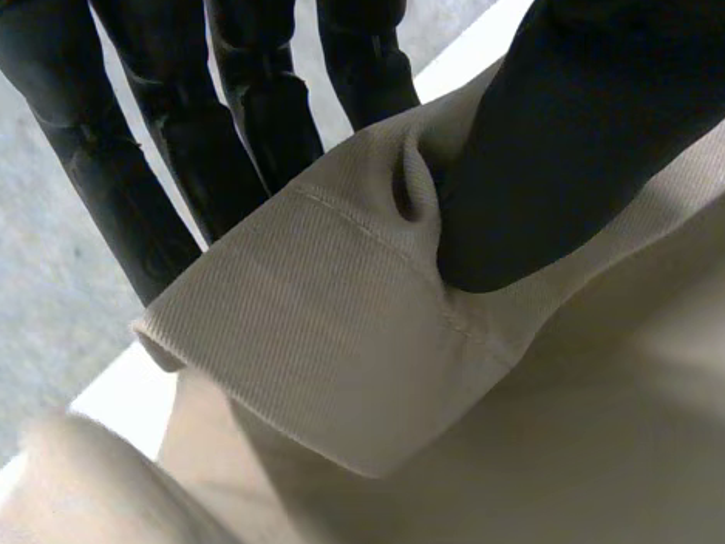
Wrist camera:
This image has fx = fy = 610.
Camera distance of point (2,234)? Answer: Maybe 0.533 m.
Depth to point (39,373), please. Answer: Close to 0.564 m.
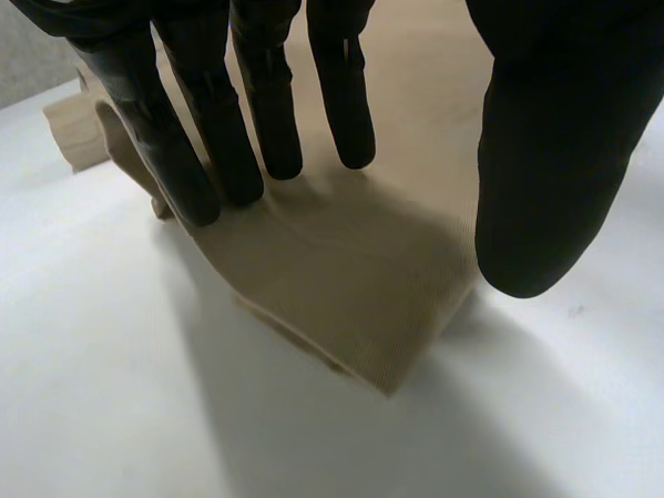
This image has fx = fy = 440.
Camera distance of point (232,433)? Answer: Maybe 0.227 m.
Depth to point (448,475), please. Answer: Close to 0.191 m.
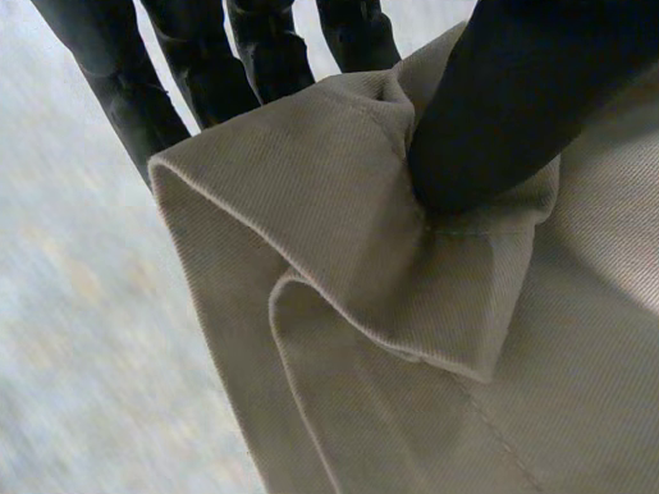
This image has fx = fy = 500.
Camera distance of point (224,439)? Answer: Maybe 0.631 m.
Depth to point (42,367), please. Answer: Close to 0.596 m.
